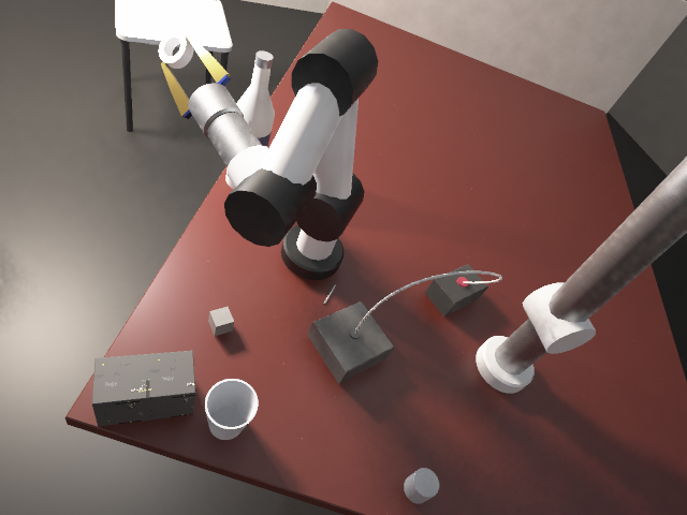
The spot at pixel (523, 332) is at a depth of 84.8 cm.
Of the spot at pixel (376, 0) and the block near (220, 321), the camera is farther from the spot at pixel (376, 0).
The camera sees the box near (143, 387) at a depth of 65.5 cm.
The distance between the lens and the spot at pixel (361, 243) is 105.7 cm.
